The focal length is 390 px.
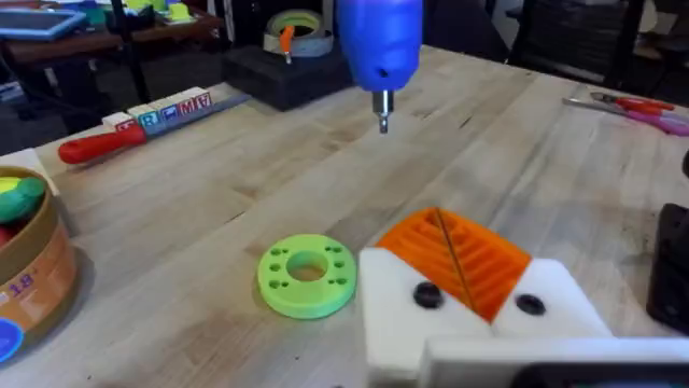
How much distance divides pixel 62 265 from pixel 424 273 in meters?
0.31

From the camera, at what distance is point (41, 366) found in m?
0.29

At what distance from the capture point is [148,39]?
1336 millimetres

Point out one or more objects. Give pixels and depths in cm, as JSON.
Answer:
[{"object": "red-handled screwdriver", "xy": [99, 146], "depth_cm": 49.8}, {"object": "holder", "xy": [306, 288], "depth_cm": 33.4}, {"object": "worktop", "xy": [604, 184], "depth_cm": 51.4}]

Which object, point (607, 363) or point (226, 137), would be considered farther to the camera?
point (226, 137)

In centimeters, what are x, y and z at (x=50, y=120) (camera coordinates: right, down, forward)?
(-162.1, -43.2, 217.8)

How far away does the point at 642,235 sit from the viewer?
0.44m

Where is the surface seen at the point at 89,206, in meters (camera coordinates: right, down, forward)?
(-0.282, 0.009, 0.439)

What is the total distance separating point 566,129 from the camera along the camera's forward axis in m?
0.64

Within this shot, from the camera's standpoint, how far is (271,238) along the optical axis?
0.41 m

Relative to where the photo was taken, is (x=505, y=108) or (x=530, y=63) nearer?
(x=505, y=108)

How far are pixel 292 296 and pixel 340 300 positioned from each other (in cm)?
4.1

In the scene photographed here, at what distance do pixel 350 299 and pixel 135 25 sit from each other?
136.5 cm

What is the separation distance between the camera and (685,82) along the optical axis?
1.47 m

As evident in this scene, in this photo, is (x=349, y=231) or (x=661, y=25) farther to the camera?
(x=661, y=25)

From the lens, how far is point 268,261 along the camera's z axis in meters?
0.35

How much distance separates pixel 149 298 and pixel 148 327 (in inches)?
1.20

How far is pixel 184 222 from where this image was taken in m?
0.42
